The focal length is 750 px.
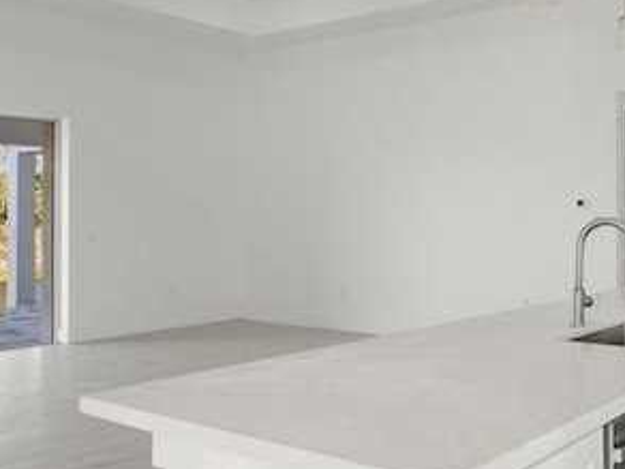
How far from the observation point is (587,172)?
6.30 metres

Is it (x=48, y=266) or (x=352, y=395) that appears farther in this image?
(x=48, y=266)

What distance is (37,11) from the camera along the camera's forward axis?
7.48m

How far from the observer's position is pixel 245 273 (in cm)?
942

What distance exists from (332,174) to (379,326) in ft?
5.81

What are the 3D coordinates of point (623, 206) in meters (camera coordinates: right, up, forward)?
(2.70, 0.24, 6.22)

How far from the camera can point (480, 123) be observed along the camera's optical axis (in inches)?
279

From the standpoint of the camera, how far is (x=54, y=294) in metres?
7.96

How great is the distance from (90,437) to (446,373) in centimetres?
325

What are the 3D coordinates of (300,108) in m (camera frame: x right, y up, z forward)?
(-0.11, 1.45, 8.70)

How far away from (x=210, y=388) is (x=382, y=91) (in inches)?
258

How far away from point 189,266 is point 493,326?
22.0 feet

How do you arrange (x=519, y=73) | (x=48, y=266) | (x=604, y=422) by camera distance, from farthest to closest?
(x=48, y=266)
(x=519, y=73)
(x=604, y=422)

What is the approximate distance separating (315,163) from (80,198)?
8.15 ft

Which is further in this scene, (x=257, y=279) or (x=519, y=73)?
(x=257, y=279)

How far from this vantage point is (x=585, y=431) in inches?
55.4

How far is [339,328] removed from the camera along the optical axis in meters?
8.40

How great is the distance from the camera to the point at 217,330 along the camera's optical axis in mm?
8491

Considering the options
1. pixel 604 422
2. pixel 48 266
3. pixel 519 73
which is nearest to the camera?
pixel 604 422

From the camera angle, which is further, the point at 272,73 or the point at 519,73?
the point at 272,73

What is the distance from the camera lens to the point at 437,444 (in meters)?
1.24

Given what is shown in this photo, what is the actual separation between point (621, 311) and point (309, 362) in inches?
57.9

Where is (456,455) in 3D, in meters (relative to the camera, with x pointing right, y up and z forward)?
(0.23, -0.35, 1.18)
